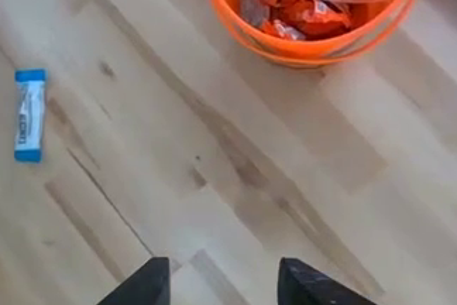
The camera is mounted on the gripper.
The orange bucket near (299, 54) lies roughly twenty-six centimetres from the fingertips.
